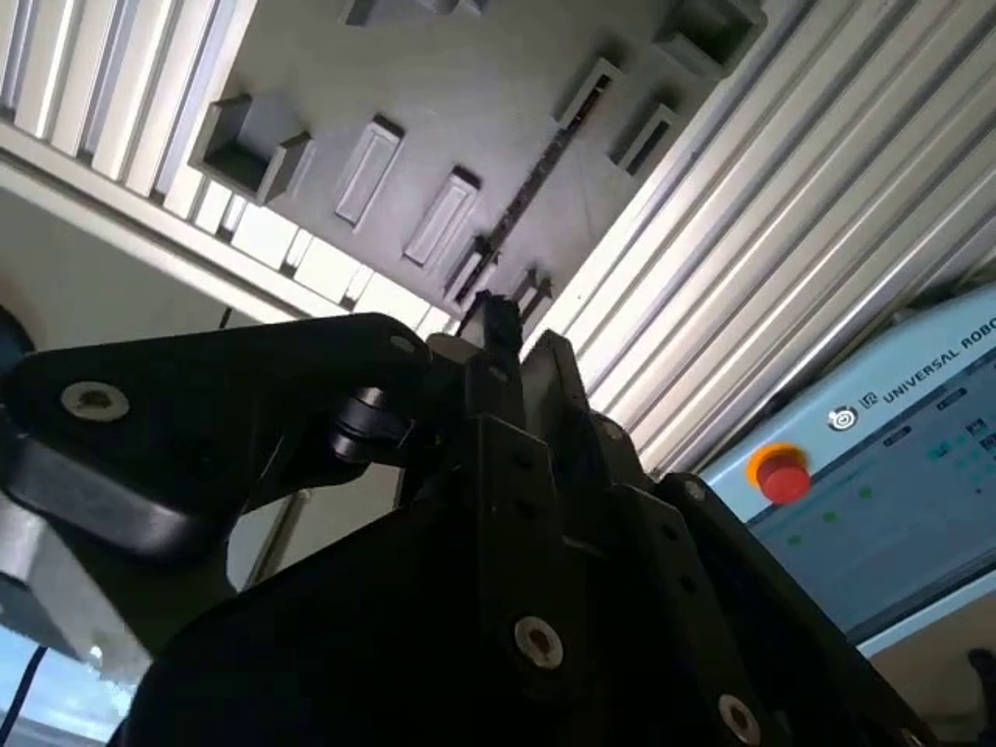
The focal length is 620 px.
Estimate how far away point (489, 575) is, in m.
0.07
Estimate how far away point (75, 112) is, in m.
0.32
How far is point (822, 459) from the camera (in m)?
0.38
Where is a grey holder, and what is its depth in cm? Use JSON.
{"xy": [243, 148], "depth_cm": 32.0}
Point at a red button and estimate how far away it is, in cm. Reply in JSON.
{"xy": [783, 478], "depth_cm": 36.7}
